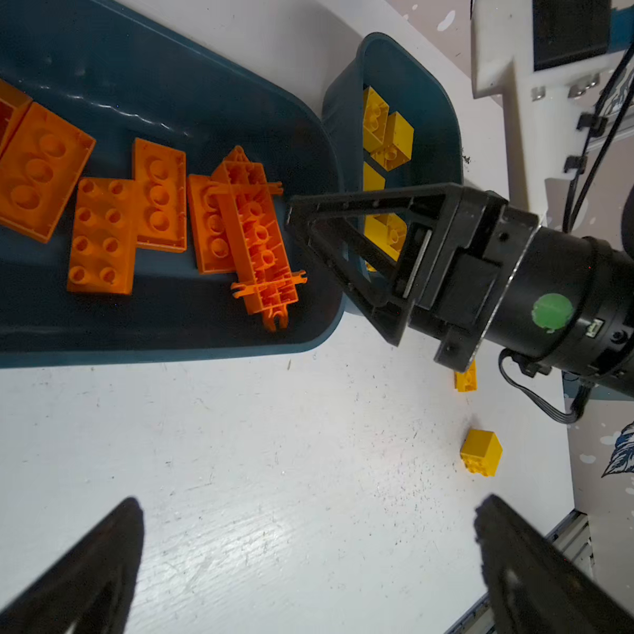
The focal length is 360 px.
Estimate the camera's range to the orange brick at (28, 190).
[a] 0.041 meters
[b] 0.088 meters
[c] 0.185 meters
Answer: c
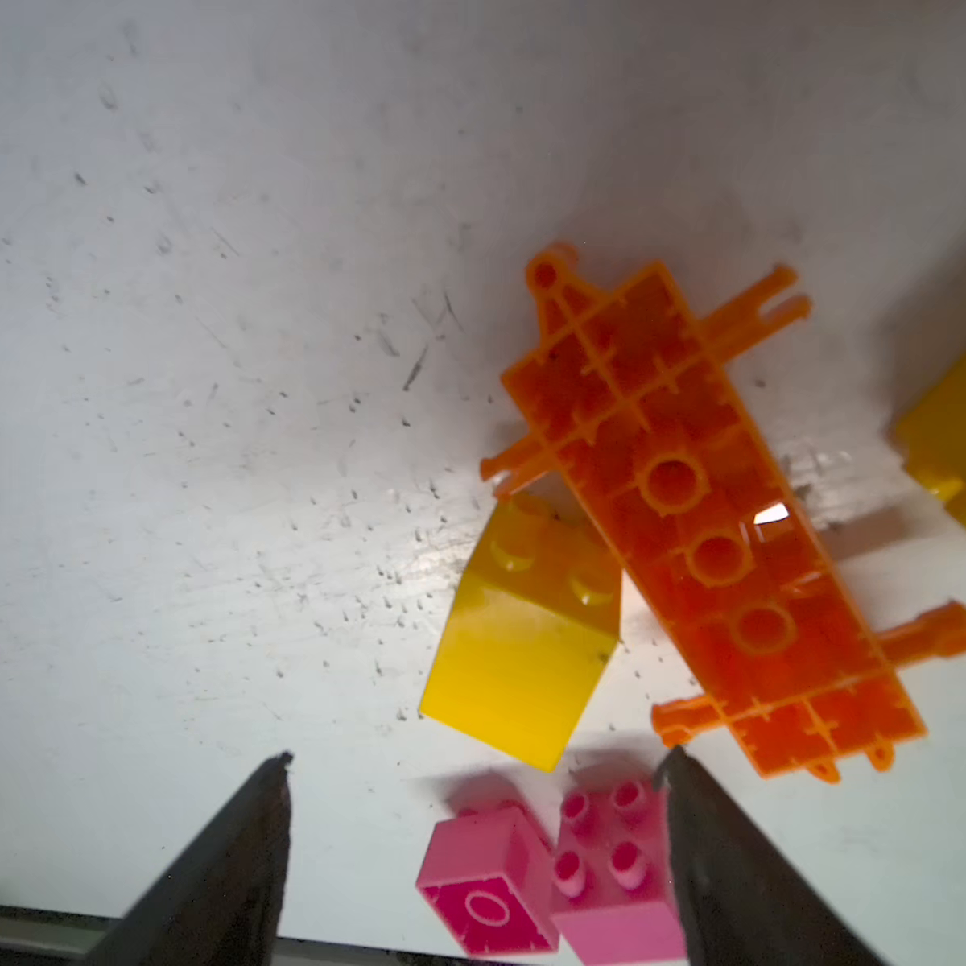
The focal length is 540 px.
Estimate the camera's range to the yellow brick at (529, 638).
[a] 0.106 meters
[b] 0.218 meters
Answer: a
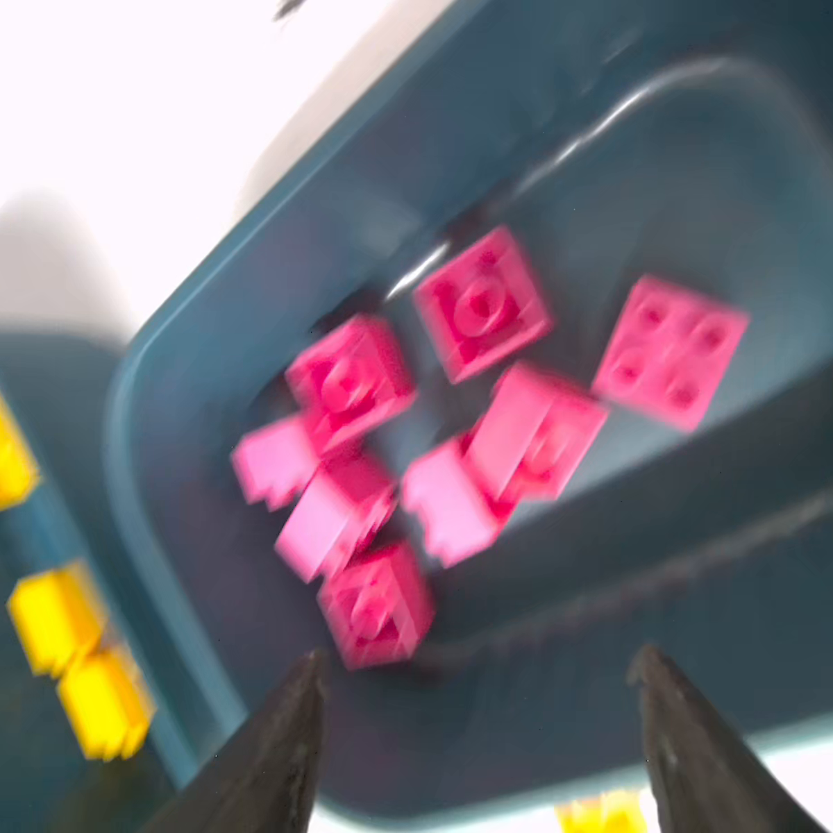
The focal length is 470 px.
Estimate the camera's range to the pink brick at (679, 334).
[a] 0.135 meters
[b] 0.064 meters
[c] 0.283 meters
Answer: a
